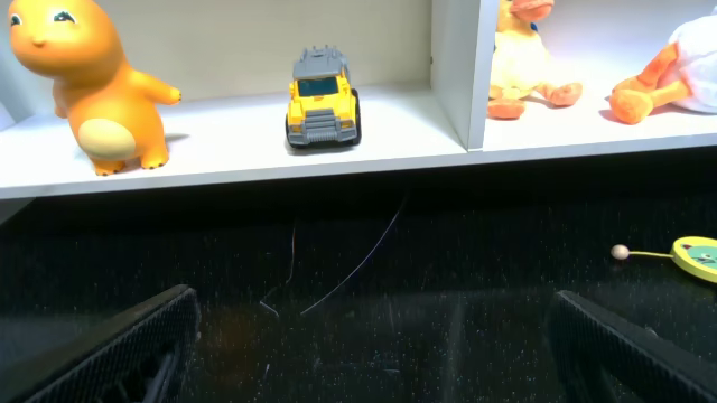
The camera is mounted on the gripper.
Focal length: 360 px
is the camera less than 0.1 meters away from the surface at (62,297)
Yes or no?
No
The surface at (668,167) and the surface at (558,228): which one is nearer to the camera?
The surface at (558,228)
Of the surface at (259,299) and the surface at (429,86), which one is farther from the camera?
The surface at (429,86)
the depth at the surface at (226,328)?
About 0.285 meters
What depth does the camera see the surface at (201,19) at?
About 0.412 meters
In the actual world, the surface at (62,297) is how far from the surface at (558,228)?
About 0.470 meters
